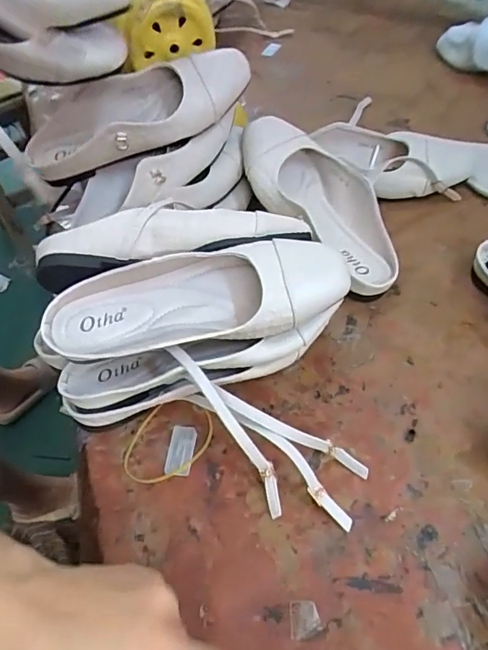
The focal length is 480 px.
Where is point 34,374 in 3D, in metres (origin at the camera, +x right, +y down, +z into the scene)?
(-0.526, 0.123, 1.213)

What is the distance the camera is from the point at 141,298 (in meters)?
0.39

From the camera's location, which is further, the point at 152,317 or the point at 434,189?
the point at 434,189

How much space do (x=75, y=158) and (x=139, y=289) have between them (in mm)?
175

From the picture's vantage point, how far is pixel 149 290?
1.273 ft

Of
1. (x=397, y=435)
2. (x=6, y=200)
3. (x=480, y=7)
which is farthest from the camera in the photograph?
(x=6, y=200)

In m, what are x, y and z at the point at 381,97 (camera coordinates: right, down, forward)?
(0.204, -0.339, 0.720)

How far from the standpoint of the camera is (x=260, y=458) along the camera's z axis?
347mm

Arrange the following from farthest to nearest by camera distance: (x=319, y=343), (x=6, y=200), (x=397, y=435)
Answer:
(x=6, y=200) → (x=319, y=343) → (x=397, y=435)

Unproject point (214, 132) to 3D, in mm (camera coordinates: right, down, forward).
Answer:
(-30, -193, 485)

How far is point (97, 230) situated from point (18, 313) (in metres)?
1.28

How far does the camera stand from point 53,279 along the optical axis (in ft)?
1.31

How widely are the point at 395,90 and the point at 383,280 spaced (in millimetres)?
413

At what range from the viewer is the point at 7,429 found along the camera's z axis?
3.913 ft

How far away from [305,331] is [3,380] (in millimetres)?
1038

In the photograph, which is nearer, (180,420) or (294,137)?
(180,420)

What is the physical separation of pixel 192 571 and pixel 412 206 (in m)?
0.42

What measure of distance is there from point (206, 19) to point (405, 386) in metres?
0.43

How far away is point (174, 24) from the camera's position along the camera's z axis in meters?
0.49

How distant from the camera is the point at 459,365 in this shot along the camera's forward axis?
1.343ft

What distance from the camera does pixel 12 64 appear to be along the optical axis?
376 millimetres

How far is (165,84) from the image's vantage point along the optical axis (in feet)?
1.60
